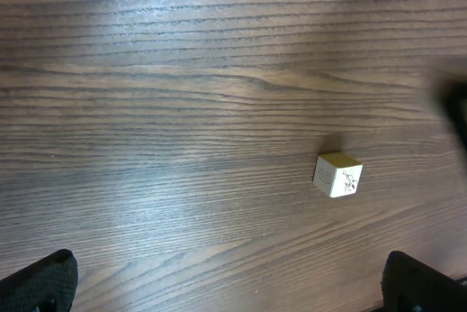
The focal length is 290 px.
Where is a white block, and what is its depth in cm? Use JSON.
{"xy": [338, 168], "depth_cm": 25.5}
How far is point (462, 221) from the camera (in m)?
0.451
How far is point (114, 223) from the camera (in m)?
0.231
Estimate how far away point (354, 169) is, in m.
0.262
